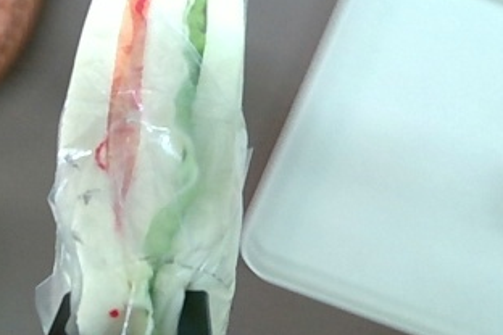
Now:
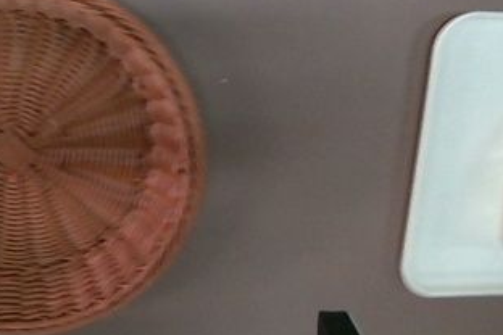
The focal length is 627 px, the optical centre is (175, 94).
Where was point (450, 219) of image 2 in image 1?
[314, 198]
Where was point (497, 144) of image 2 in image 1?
[394, 127]
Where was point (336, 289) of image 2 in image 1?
hidden
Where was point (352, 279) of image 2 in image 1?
hidden
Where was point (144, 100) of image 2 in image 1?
out of view
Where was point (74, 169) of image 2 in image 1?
out of view
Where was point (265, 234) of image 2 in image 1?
hidden
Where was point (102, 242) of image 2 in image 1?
out of view
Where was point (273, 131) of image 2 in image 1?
hidden
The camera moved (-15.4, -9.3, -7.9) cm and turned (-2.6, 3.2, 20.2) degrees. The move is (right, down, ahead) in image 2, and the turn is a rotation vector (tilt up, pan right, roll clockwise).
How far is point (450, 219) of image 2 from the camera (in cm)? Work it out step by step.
Match in image 1: (314, 198)
Lens distortion: small
Without the rotation = (314, 198) rotated by (2.6, -3.2, -20.2) degrees = (300, 121)
Shift in x = 300 - 450 = -150 px
Pixels from centre = 300 - 175 = 125 px
Depth = (focal length × move right - pixels from centre × move ahead) / shift = (627 × (-15.4) - 125 × (-7.9)) / (-150) = (-9655.8 - (-987.5)) / (-150) = -8668.3 / (-150) = 57.8 cm
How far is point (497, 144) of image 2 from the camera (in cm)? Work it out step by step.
Match in image 1: (394, 127)
Lens distortion: small
Without the rotation = (394, 127) rotated by (2.6, -3.2, -20.2) degrees = (349, 28)
Shift in x = 349 - 497 = -148 px
Pixels from centre = 349 - 175 = 174 px
Depth = (focal length × move right - pixels from centre × move ahead) / shift = (627 × (-15.4) - 174 × (-7.9)) / (-148) = (-9655.8 - (-1374.6)) / (-148) = -8281.2 / (-148) = 56.0 cm
